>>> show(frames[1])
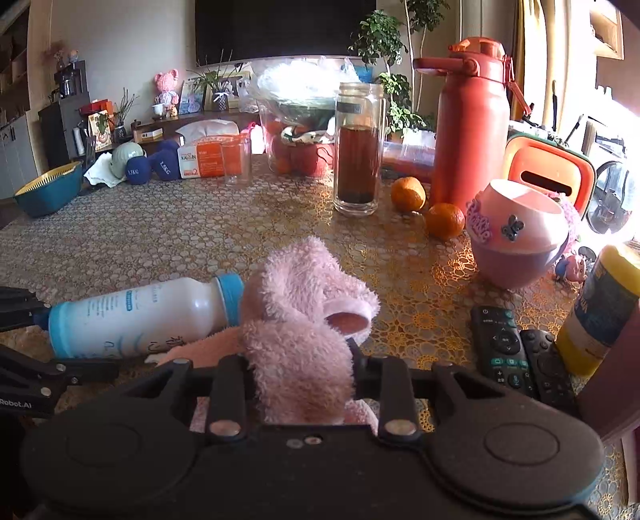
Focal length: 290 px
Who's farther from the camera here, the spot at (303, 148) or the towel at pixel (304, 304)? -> the spot at (303, 148)
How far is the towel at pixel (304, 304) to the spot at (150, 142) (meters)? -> 2.131 m
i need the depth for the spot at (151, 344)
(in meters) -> 0.182 m
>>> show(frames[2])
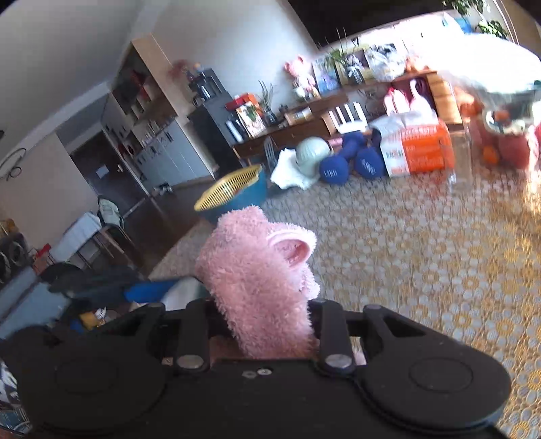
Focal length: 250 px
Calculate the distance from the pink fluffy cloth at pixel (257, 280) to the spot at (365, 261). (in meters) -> 0.251 m
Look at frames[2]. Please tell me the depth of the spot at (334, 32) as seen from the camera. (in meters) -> 1.349 m
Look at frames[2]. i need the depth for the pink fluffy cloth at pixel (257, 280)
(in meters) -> 0.094 m
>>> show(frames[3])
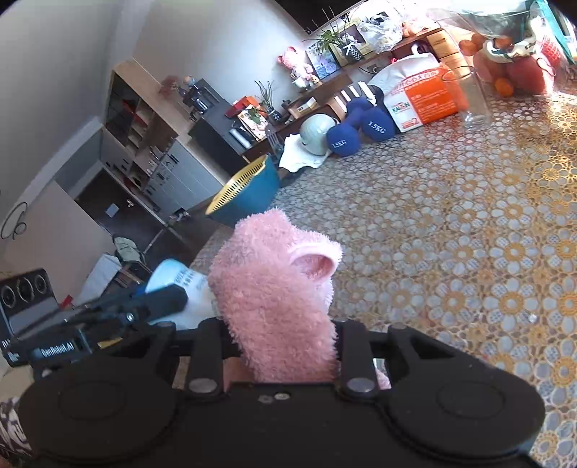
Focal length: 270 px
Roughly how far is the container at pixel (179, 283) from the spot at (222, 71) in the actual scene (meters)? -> 2.657 m
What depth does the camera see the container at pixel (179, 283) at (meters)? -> 0.163 m
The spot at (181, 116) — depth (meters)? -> 2.758 m
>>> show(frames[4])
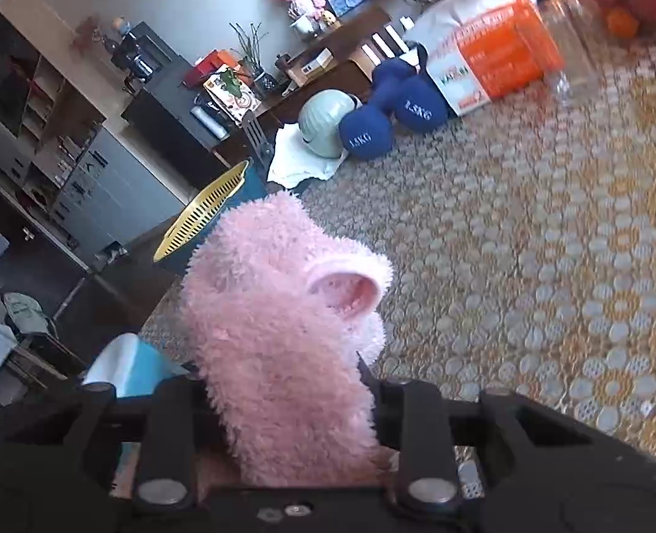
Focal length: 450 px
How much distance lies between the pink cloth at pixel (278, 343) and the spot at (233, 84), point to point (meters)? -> 2.525 m
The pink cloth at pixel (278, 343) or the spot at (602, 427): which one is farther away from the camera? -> the spot at (602, 427)
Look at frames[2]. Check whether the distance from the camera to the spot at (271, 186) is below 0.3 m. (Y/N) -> N
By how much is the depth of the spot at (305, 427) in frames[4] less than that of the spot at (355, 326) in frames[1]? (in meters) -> 0.036 m
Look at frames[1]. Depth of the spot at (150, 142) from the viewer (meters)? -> 1.684 m
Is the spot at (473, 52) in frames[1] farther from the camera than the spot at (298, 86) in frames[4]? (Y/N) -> N
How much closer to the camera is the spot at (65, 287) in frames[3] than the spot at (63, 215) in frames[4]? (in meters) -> 1.364 m
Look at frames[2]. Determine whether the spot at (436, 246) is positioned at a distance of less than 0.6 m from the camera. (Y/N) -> Y
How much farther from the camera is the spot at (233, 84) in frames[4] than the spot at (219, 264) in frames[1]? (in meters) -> 2.047 m
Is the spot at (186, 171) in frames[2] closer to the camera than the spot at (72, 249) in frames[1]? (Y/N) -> N
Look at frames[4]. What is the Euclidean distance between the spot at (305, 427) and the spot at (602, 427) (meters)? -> 0.156 m
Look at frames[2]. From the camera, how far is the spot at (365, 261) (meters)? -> 0.306 m
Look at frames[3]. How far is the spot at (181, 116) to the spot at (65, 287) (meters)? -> 2.886 m
